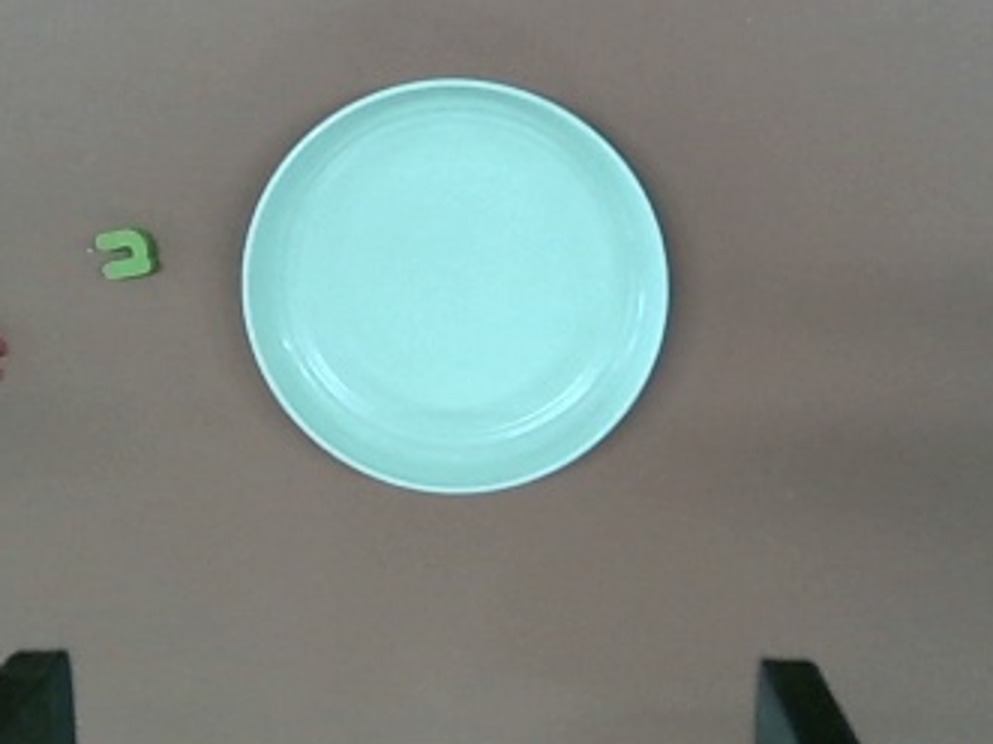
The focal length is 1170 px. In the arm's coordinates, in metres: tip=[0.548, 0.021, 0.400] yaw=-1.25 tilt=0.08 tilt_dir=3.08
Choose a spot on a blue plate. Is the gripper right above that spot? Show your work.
Blue plate: pixel (451, 265)
Where the gripper would land: (496, 229)
Gap right in the picture ≈ -0.022 m
Gap up in the picture ≈ -0.018 m
Picture right, in the arm's axes = (cos(yaw), sin(yaw)) = (cos(-1.25), sin(-1.25)) = (0.315, -0.949)
Picture up, in the arm's axes = (-sin(yaw), cos(yaw)) = (0.949, 0.315)
Move = gap right × picture right + gap up × picture up = -0.022 × (0.315, -0.949) + (-0.018) × (0.949, 0.315) = (-0.024, 0.015) m
New position = tip + move = (0.548, 0.021) + (-0.024, 0.015) = (0.524, 0.036) m
Distance to move = √((-0.024)² + 0.015²) = 0.028 m
Lined up (within 0.02 m)? 0.028 ≥ 0.02, so no
